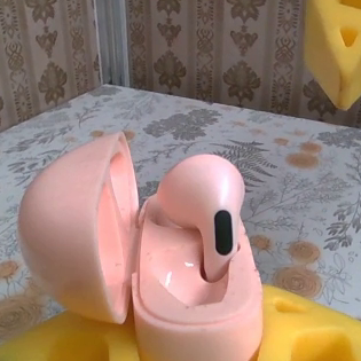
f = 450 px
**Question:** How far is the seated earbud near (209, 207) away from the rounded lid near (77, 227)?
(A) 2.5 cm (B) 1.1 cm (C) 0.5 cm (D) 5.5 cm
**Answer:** A

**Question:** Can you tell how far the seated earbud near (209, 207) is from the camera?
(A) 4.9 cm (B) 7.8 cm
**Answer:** B

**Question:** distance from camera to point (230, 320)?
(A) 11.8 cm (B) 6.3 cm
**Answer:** B

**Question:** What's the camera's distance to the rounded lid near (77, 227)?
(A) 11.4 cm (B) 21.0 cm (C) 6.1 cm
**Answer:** C

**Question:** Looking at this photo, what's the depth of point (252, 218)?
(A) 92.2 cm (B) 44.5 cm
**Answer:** B

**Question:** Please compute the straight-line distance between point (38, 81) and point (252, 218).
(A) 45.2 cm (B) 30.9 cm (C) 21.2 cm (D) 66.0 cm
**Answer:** A

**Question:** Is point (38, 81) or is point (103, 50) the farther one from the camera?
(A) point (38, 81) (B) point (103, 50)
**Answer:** B

